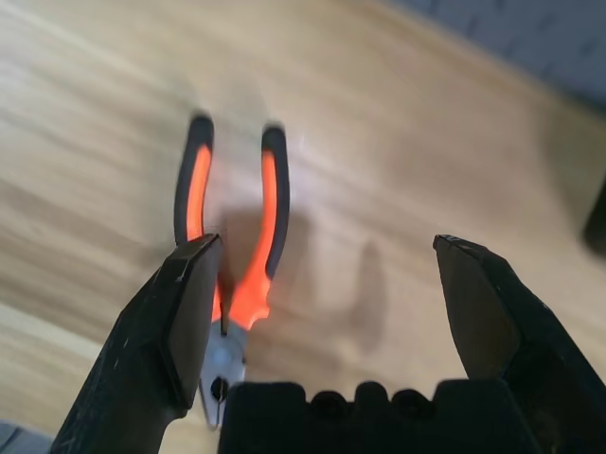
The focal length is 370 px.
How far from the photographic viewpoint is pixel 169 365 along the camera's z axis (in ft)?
0.260

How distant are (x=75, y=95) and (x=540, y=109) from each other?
0.259 meters

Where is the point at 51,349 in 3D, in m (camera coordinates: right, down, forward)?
(-0.125, 0.064, 0.188)

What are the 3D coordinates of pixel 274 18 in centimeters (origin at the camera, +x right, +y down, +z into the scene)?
(-1.3, -11.3, 20.5)

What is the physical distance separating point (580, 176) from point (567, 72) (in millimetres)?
62

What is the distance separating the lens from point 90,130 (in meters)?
0.194

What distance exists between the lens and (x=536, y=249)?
21.9cm

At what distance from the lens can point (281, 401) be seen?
0.058 metres

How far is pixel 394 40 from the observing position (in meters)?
0.211

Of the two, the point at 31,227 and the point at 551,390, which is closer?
the point at 551,390

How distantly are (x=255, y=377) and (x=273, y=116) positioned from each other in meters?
0.141

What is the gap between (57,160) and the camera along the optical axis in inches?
7.54

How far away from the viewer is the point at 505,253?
217mm

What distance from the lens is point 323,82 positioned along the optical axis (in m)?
0.207

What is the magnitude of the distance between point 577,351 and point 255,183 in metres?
0.159

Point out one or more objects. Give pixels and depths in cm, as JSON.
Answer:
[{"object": "pliers", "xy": [255, 284], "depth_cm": 18.6}]

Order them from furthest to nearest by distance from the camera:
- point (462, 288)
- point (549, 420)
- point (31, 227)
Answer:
point (31, 227)
point (462, 288)
point (549, 420)

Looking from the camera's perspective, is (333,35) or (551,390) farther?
(333,35)
